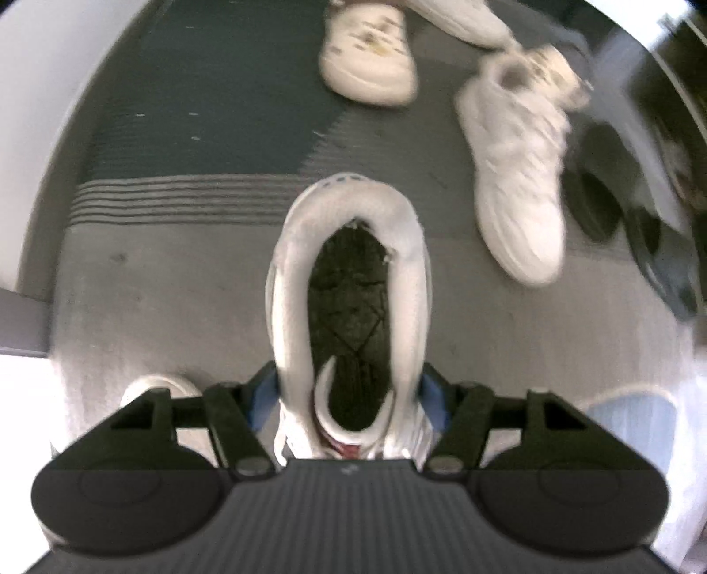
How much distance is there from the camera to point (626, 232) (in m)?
0.397

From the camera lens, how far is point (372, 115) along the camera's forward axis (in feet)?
1.156

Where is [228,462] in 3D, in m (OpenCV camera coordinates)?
(-0.027, 0.037, 0.062)

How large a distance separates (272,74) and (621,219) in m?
0.535

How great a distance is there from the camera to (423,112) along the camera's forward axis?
14.43 inches

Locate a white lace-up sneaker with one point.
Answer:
[348,274]

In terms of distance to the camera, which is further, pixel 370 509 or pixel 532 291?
pixel 532 291

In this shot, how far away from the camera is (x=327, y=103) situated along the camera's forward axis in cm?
34.6

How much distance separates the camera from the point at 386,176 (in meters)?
0.338

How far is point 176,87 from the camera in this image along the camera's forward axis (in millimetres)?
321

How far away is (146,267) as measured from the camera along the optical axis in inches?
11.00

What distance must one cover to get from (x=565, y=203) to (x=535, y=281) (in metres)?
0.176

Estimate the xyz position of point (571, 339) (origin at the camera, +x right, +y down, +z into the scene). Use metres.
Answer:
(0.273, 0.057, 0.340)

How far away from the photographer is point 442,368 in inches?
12.15

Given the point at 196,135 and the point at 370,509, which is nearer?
the point at 370,509

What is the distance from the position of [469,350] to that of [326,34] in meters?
0.475

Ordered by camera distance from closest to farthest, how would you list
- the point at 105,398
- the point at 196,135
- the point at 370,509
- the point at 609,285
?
the point at 370,509 < the point at 105,398 < the point at 196,135 < the point at 609,285

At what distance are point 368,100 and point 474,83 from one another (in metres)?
0.144
